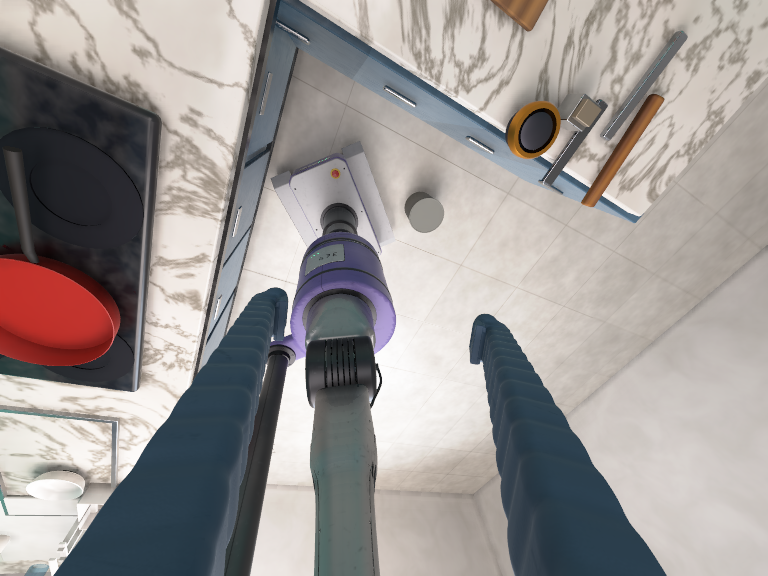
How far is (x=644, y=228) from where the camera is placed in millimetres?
2106

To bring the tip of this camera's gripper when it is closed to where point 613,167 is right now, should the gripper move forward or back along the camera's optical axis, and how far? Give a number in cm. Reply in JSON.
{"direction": "forward", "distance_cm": 49.4}

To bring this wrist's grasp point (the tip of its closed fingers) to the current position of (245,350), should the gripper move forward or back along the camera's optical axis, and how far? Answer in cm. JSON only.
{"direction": "back", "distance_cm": 16.4}

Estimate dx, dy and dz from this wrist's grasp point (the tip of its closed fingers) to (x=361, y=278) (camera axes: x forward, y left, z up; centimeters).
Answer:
(43.4, 5.4, 6.1)

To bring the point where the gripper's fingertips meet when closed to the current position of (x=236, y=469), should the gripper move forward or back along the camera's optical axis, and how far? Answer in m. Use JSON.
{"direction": "back", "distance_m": 0.225}

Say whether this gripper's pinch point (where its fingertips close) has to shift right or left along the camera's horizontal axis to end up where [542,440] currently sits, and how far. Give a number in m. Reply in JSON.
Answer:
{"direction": "right", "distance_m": 0.057}

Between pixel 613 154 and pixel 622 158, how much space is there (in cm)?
2.6

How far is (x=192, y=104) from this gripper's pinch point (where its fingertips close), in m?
0.660

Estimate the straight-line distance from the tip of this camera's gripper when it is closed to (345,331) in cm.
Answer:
37.0

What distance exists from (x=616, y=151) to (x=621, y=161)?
0.033m

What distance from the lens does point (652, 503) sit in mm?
2550

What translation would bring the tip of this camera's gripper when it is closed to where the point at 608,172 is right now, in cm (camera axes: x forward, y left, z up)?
(50.0, -63.9, 36.3)

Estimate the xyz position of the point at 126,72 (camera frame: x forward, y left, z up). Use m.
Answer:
(0.560, 0.510, 0.427)

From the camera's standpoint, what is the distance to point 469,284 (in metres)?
2.143

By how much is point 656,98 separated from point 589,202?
0.881 feet

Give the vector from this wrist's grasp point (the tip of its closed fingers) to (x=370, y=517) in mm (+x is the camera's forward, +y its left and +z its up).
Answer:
(58, 13, -254)

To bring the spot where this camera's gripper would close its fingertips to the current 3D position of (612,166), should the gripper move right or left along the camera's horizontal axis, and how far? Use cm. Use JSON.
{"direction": "right", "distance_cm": 64.4}

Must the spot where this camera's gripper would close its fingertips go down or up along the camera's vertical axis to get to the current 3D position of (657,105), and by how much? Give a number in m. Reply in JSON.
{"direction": "up", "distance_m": 0.502}

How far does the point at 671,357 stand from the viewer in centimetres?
272.4

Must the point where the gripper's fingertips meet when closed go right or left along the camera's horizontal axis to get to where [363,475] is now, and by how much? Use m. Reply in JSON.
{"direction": "left", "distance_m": 0.024}
